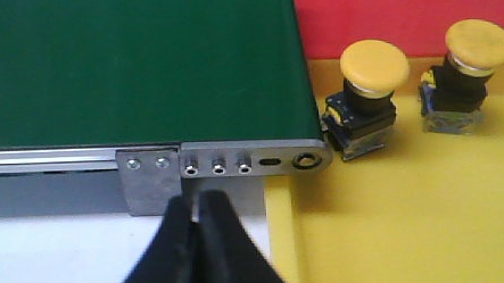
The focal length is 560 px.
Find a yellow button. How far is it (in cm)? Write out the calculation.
Position in the image: (374, 66)
Opposite edges: (340, 67), (409, 67)
Size in the image = 409 - 340 = 69 px
Physical size ~ 3.7 cm
Distance from the camera = focal length * physical size / size in the image = 560 * 3.7 / 69 = 30.0 cm
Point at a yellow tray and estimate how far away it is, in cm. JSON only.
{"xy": [422, 244], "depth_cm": 32.5}
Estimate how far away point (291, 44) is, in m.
0.34
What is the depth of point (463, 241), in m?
0.33
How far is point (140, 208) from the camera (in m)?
0.33
